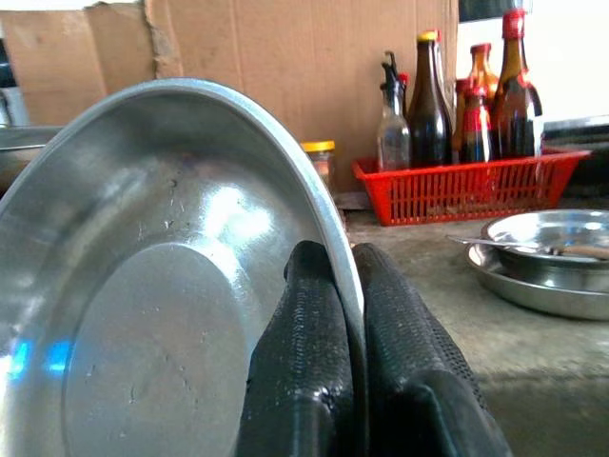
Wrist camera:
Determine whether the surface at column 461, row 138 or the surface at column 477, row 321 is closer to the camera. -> The surface at column 477, row 321, by the look of it.
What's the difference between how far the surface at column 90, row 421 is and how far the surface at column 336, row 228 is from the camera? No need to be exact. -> Estimated 3 in.
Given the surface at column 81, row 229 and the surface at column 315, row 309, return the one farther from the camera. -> The surface at column 81, row 229 is further away.
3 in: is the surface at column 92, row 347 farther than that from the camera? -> yes
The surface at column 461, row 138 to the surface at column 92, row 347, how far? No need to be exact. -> Close to 21 in.
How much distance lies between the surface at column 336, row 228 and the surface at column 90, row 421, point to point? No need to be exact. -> It comes to 5 in.
